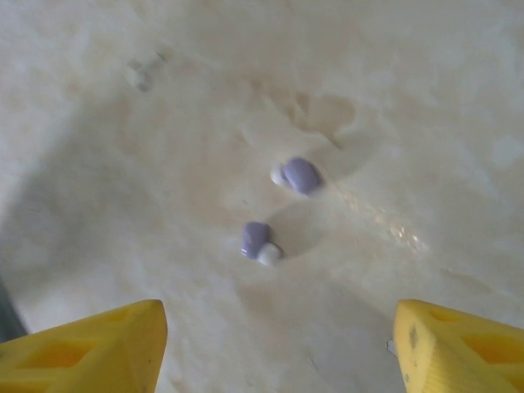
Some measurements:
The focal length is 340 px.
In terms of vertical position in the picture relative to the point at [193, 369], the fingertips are further up.
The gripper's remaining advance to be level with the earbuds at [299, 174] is 10.2 cm.
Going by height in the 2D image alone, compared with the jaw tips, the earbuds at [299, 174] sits higher.
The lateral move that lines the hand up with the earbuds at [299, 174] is 1.2 cm right.
